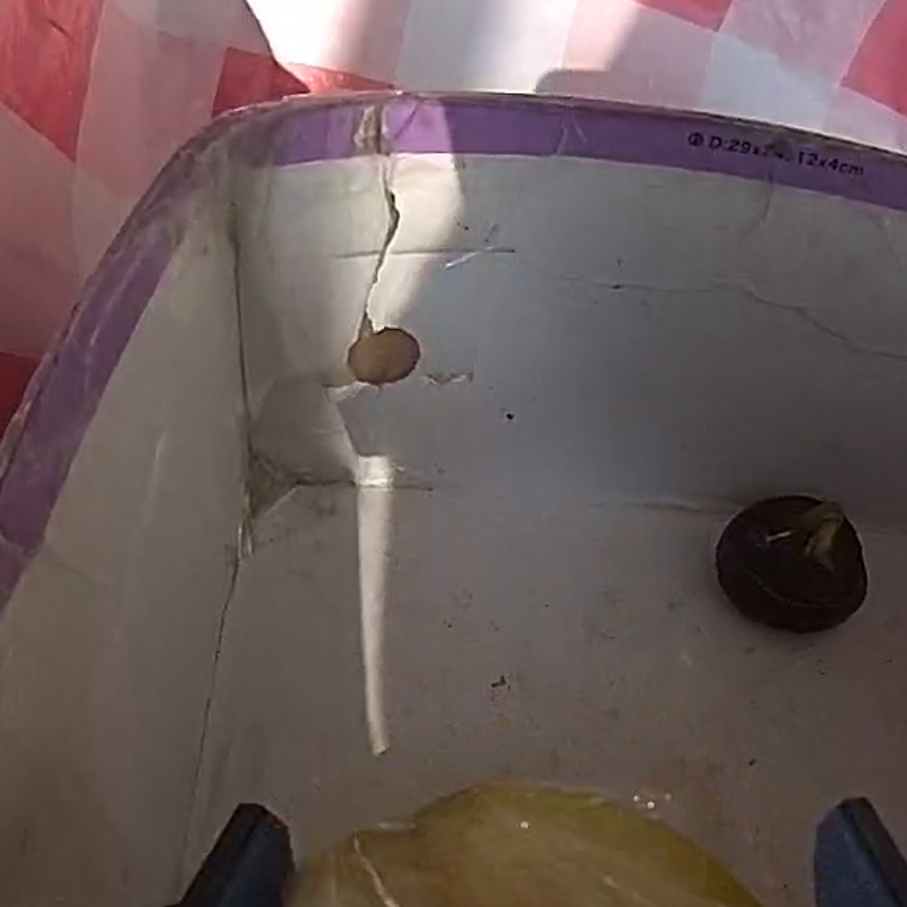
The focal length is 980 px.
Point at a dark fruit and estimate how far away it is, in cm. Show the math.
Position in the image: (794, 569)
Edge pixels: (719, 583), (860, 548)
Span in the image = sqrt((860 - 719)**2 + (583 - 548)**2) = 145 px
True span ~ 4.0 cm
Distance from the camera = focal length * true span / span in the image = 980 * 4.0 / 145 = 27.0 cm
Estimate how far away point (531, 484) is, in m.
0.271
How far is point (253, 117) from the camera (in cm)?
16.7
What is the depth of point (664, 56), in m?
0.320
